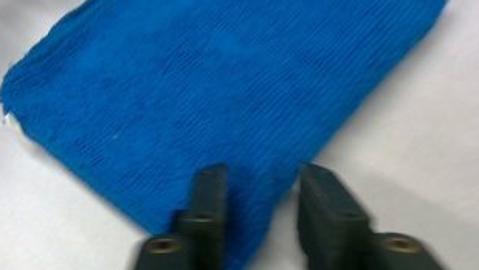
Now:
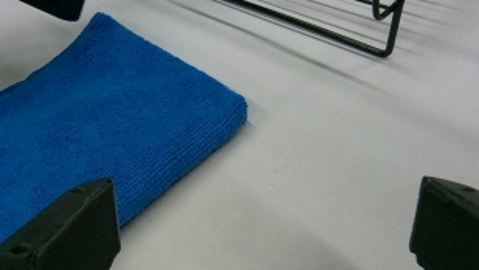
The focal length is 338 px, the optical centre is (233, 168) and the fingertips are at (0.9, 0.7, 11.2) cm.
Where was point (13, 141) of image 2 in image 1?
[119, 68]
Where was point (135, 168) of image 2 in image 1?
[324, 80]
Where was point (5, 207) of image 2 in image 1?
[138, 152]
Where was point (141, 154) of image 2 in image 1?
[325, 60]
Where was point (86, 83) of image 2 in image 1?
out of view
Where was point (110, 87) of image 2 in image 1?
out of view
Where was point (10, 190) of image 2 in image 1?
[136, 129]
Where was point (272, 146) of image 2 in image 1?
out of view
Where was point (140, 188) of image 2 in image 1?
[337, 109]
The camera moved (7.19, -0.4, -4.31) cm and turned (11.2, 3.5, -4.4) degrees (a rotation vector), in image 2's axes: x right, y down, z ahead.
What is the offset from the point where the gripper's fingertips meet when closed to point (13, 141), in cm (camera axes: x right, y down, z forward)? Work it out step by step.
Match in image 1: (119, 68)
Lens distortion: small
Corrected for the turn = (119, 68) rotated by (-11.2, -3.5, 4.4) degrees = (106, 126)
Disparity in x = 106 - 13 = 93 px
Pixels from centre = 106 - 233 = -127 px
Depth = (focal length * move right - pixels from centre * move ahead) / disparity = (338 * 7.19 - (-127) * (-4.31)) / 93 = (2430.22 - 547.37) / 93 = 1882.85 / 93 = 20.2 cm
Right of the camera: about -13.3 cm
Down from the camera: about -1.6 cm
From the fingertips = (right, down, depth) - fingertips = (-13.3, -1.6, 20.2) - (0.9, 0.7, 11.2) = (-14.2, -2.3, 9.0) cm
Between the fingers? no
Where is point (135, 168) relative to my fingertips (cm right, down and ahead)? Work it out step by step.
Match in image 1: (324, 80)
Lens distortion: small
Corrected for the turn = (324, 80) rotated by (-11.2, -3.5, 4.4) degrees = (304, 155)
Disparity in x = 304 - 135 = 169 px
Pixels from centre = 304 - 233 = 71 px
Depth = (focal length * move right - pixels from centre * move ahead) / disparity = (338 * 7.19 - 71 * (-4.31)) / 169 = (2430.22 - (-306.01)) / 169 = 2736.23 / 169 = 16.2 cm
Right of the camera = (x - centre x) * depth / focal length = (135 - 233) * 16.2 / 338 = -4.7 cm
Down from the camera = (y - centre y) * depth / focal length = (168 - 168) * 16.2 / 338 = 0.0 cm
From the fingertips = (right, down, depth) - fingertips = (-4.7, 0.0, 16.2) - (0.9, 0.7, 11.2) = (-5.6, -0.7, 5.0) cm
Between the fingers? no
